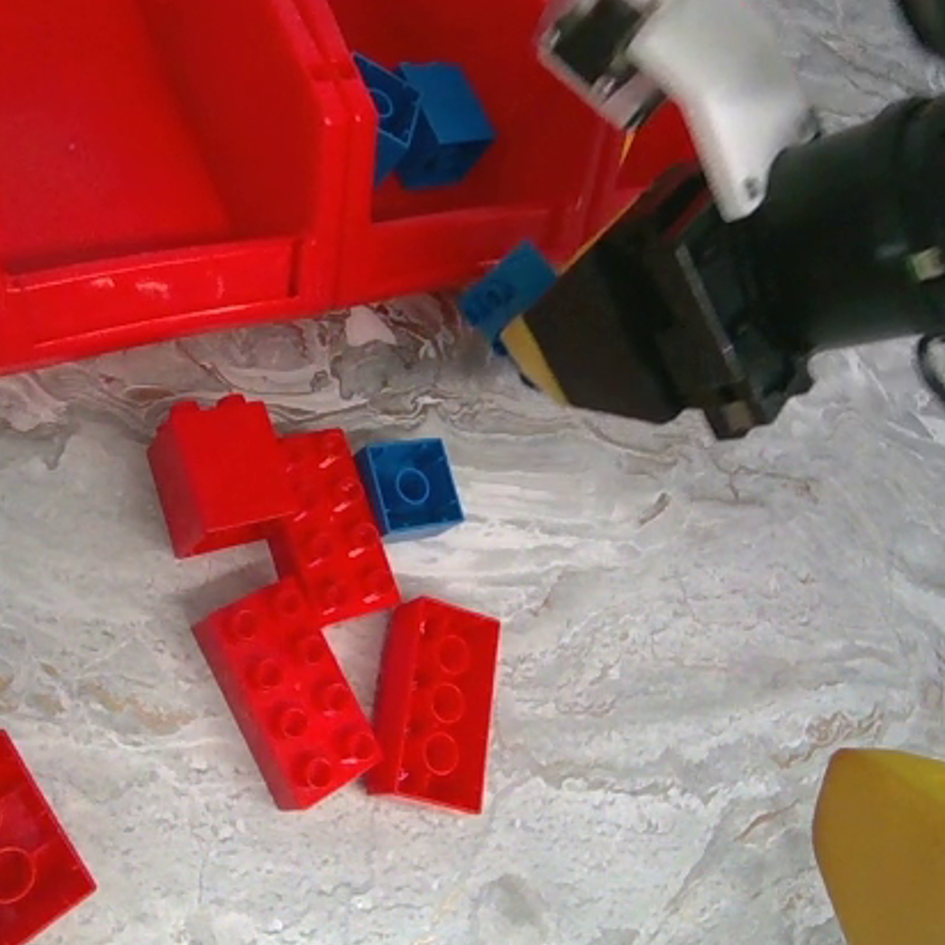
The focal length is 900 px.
If you cropped inward from the left edge of this photo, which would be cut off first, the red lego located at 294,705 or the red plastic brick located at 3,868? Answer: the red plastic brick
If the image is covered over from the top downward, is the red plastic brick located at 3,868 hidden before the red lego located at 294,705? Answer: no
To slide the red lego located at 294,705 horizontally in the image until it touches the red plastic brick located at 3,868, which way does the red lego located at 294,705 move, right or left? Answer: left
With y measured upward from the image's bottom edge, is the y of the red plastic brick located at 3,868 greater than the y of the red lego located at 294,705? Answer: no
